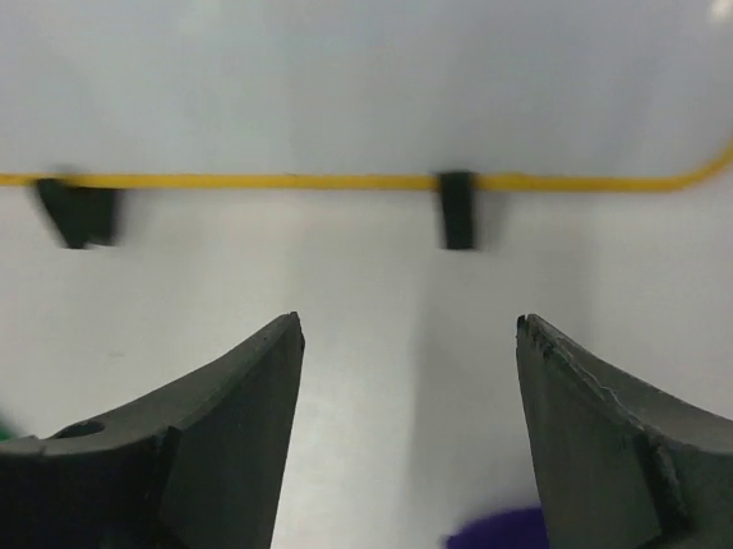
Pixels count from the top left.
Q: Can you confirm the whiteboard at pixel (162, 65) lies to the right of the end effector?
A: No
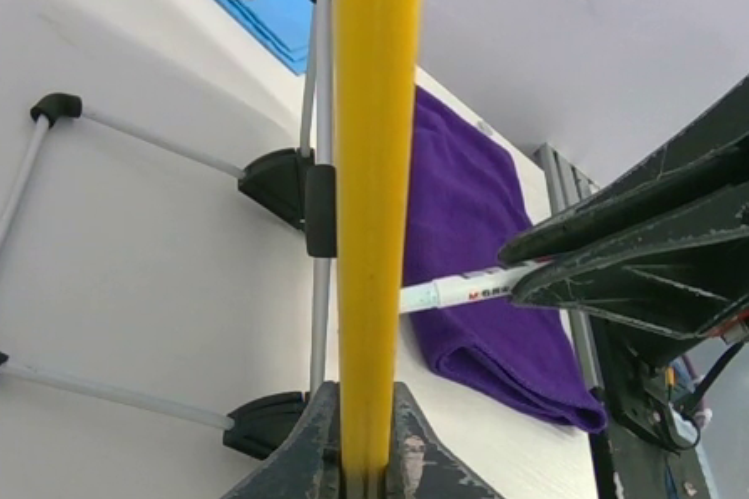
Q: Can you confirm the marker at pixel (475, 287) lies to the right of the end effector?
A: Yes
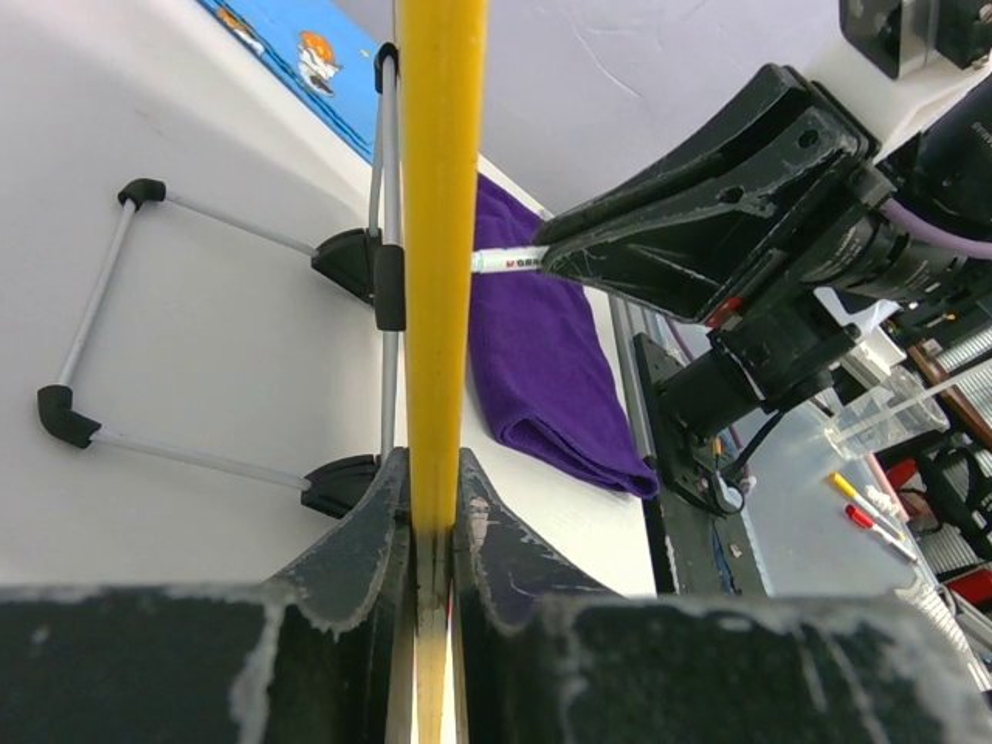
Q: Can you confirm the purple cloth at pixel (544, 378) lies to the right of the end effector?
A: Yes
